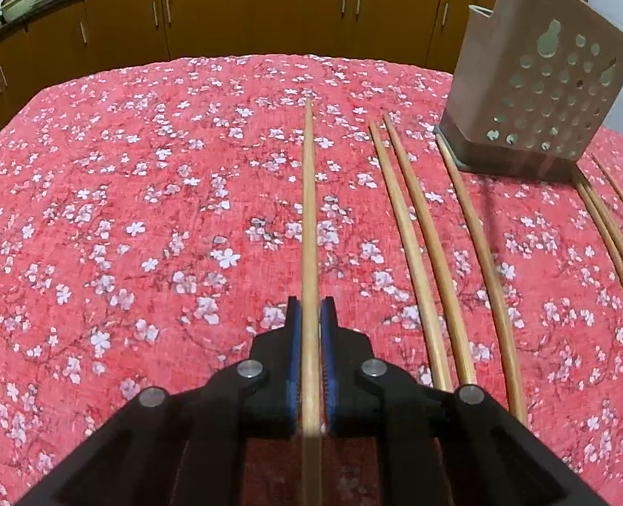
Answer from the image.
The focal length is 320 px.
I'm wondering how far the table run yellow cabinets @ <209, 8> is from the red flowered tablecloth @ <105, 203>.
47.6 in

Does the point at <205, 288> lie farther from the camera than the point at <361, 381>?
yep

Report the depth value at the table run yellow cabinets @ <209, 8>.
35.6 in

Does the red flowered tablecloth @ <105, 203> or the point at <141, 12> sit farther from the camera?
the point at <141, 12>

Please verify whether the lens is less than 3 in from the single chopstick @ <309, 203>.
nope

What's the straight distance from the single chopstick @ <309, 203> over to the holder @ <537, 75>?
6.2 in

